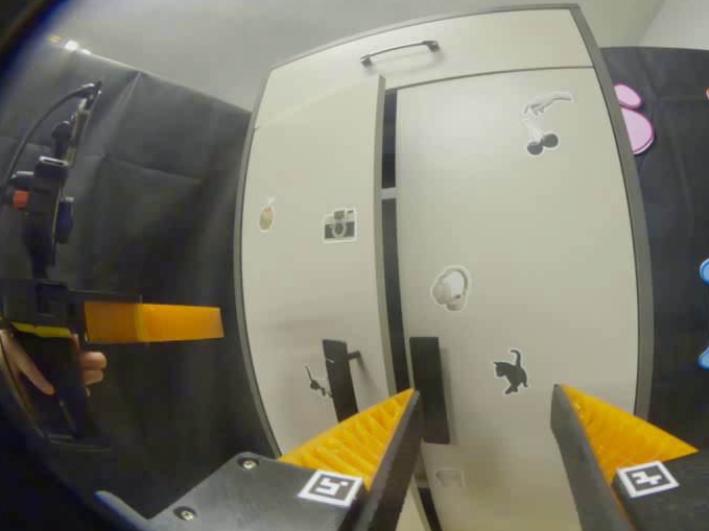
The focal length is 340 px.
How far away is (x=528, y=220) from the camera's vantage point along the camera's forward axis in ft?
0.925

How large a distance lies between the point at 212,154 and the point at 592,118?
38.19 inches

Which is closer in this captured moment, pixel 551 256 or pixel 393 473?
pixel 393 473

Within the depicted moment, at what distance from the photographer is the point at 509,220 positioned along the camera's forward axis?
29.2 cm

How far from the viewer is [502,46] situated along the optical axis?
0.308 metres

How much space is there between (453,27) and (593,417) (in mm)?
518

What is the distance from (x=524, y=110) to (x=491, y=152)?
0.231ft

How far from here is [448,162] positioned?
32.9cm

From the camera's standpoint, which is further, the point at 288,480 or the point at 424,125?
the point at 424,125

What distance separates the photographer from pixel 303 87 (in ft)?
1.496

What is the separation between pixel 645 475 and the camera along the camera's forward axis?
1.78 inches

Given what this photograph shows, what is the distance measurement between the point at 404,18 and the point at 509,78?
6.284ft

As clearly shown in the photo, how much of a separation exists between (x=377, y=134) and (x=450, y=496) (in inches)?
18.82

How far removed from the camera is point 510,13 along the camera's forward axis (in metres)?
0.310

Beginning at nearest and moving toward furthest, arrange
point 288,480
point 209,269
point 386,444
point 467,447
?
point 288,480 < point 386,444 < point 467,447 < point 209,269

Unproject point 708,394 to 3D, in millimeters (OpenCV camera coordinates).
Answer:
(699, 348, 354)

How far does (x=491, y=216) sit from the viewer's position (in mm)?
302

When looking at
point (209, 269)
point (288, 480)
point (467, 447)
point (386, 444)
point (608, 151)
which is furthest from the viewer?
point (209, 269)

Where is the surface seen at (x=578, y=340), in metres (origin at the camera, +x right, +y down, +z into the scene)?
(0.203, 0.085, 0.252)

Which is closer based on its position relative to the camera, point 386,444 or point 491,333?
point 386,444

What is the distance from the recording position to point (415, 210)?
1.134ft

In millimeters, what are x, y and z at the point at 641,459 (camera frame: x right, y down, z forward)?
(78, 72, 57)

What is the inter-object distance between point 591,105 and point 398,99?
0.231 m
